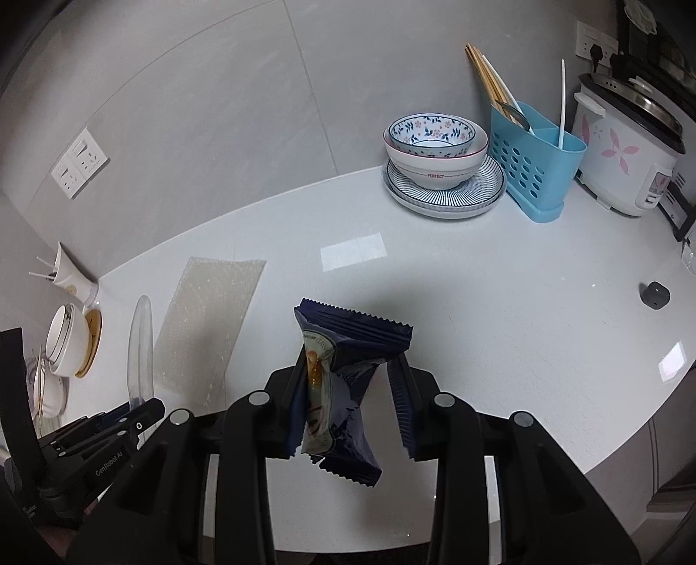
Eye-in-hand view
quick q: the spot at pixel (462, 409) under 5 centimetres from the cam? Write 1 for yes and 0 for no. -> 0
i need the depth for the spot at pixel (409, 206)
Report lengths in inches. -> 13.6 inches
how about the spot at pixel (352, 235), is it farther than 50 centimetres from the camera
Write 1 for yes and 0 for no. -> 0
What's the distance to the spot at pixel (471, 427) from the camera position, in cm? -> 6.1 centimetres
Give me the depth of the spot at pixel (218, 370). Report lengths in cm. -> 30.3 centimetres
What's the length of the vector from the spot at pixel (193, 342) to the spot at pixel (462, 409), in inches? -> 14.8 inches
